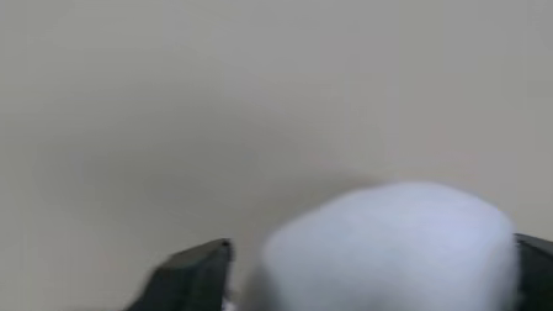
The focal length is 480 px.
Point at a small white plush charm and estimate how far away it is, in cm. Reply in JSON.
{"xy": [387, 285], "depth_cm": 8.6}
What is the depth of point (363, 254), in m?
0.088
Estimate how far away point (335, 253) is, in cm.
8.9
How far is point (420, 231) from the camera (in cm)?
8.9
